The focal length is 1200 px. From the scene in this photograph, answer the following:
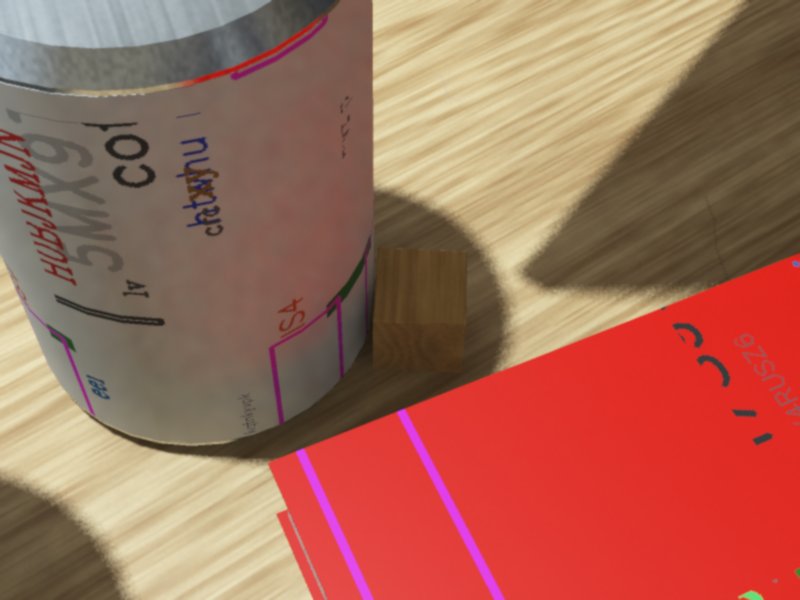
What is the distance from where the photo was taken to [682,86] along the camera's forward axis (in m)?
0.312

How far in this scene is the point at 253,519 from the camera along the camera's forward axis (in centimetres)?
24.1

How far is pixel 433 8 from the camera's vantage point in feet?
1.076

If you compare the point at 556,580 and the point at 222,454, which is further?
the point at 222,454

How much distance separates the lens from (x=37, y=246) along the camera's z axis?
0.651 ft

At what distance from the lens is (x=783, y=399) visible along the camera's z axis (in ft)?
0.761

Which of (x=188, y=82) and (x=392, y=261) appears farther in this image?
(x=392, y=261)

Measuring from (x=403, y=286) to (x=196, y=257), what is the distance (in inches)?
2.59

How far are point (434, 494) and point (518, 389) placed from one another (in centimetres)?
2.8

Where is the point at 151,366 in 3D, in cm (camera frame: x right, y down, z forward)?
(-4.6, 1.2, 22.1)

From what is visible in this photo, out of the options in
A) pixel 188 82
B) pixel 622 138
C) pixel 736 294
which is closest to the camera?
pixel 188 82

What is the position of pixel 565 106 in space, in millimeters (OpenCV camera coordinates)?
(43, -50, 308)

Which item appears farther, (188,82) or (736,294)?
(736,294)

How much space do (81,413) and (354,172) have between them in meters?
0.088

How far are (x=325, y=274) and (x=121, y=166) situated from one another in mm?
54

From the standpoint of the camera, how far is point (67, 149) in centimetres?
17.3

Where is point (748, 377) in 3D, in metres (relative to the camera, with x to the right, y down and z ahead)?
(0.068, 0.015, 0.235)

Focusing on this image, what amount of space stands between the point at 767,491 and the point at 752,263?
2.95 inches

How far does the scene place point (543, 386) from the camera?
0.233 meters

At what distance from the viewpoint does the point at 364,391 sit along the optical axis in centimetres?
25.9

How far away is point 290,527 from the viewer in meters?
0.239

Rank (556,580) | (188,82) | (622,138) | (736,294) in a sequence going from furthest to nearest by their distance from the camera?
1. (622,138)
2. (736,294)
3. (556,580)
4. (188,82)

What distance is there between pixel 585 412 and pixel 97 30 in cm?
11.7
